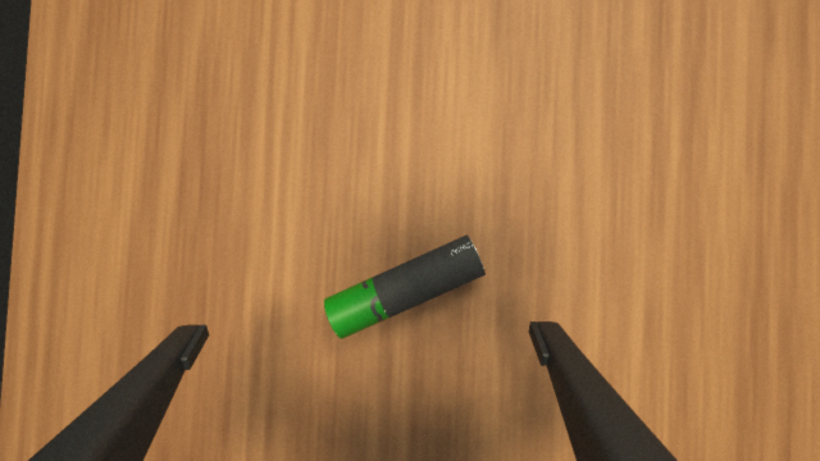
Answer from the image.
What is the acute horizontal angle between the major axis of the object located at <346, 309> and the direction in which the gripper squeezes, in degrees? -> 24
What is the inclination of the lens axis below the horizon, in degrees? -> 86
